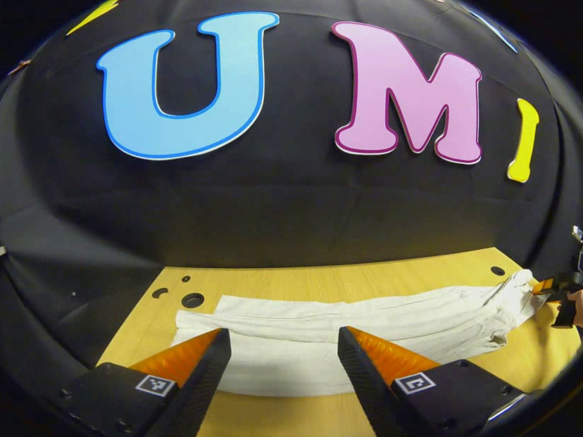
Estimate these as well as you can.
(1) The white trousers near <339, 317> is how far from the camera?
Solution: around 38.6 centimetres
(2) How far off is the wooden desk near <319, 283> from whoever took this picture?
Solution: around 49.7 centimetres
(3) Compare point <448, 133> with point <182, 379>: which one is closer to the camera?
Solution: point <182, 379>
(4) What's the depth of point <348, 233> in this frame?
Solution: around 47.4 centimetres
(5) the depth at point <465, 275>?
Solution: around 45.9 centimetres
(6) Say the depth of point <89, 233>.
Solution: around 40.5 centimetres
(7) For the log: distance between the wooden desk near <319, 283> and the white trousers near <339, 317>?
Solution: around 12.3 centimetres
(8) Which of point <281, 290> and point <301, 269> is at the front, depth-wise?
Solution: point <281, 290>
